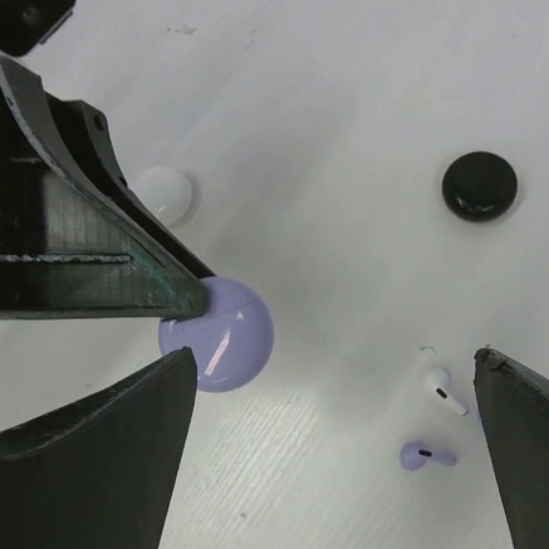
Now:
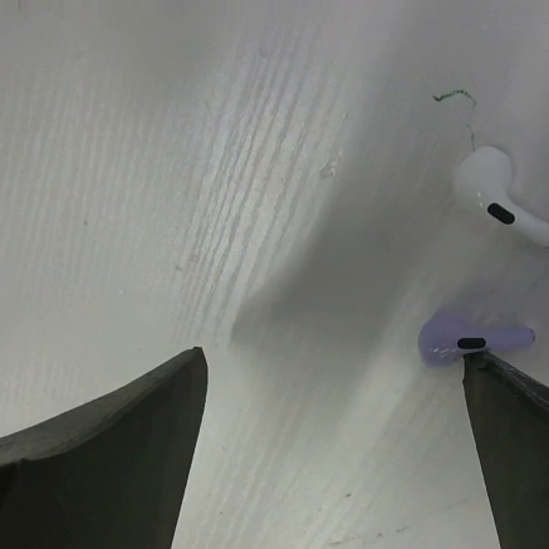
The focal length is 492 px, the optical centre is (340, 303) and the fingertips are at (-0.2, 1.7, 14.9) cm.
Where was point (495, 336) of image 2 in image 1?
[437, 453]
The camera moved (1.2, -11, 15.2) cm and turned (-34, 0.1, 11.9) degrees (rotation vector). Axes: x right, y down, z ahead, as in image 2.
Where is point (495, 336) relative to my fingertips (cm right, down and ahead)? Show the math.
Same point in image 1: (437, 453)
Lens distortion: small
With the camera's turn undone = (437, 453) rotated by (34, -0.1, -11.9) degrees = (435, 130)
Disparity in y = 130 - 336 = -206 px
Pixels from centre = 130 - 303 = -173 px
Depth = (focal length * move down - pixels from centre * move ahead) / disparity = (492 * (-11) - (-173) * 15.2) / (-206) = (-5412 - (-2629.6)) / (-206) = -2782.4 / (-206) = 13.5 cm
Right of the camera = (x - centre x) * depth / focal length = (495 - 340) * 13.5 / 492 = 4.3 cm
Down from the camera = (y - centre y) * depth / focal length = (336 - 303) * 13.5 / 492 = 0.9 cm
Offset = (right, down, depth) - fingertips = (4.3, 0.9, 13.5) - (-0.2, 1.7, 14.9) = (4.5, -0.8, -1.4) cm
Between the fingers? maybe
